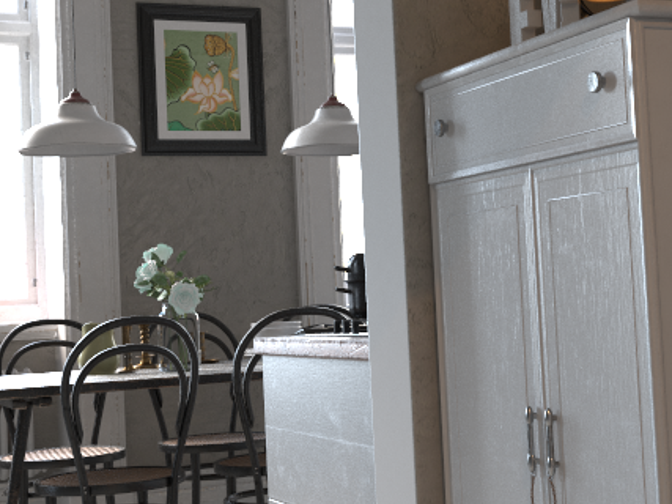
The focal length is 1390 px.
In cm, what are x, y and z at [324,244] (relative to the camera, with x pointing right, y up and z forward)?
(-4, 3, 585)

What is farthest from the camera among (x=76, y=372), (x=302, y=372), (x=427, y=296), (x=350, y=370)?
(x=76, y=372)

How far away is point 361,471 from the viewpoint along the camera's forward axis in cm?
265

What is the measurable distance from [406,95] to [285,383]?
93cm

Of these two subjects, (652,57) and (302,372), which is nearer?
(652,57)

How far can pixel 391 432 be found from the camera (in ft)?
7.82

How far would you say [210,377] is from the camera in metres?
4.29

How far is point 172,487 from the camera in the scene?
4.10 meters

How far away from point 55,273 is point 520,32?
371 cm

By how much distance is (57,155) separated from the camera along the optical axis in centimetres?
474

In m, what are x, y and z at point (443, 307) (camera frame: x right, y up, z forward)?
(0.18, -0.09, 2.28)

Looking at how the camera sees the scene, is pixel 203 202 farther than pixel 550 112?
Yes

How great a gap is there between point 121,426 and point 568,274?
383 cm

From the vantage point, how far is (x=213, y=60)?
5734 millimetres

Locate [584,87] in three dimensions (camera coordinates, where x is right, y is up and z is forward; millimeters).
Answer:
(333, 220, 1843)

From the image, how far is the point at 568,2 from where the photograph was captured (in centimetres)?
202

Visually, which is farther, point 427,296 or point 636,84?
point 427,296

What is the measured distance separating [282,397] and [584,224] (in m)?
1.32

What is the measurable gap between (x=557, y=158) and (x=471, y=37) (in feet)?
1.68

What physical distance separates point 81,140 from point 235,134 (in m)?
1.41

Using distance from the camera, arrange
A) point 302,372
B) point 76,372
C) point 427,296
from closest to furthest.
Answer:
point 427,296, point 302,372, point 76,372

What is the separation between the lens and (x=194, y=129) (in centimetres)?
569

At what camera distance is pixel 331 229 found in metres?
5.86
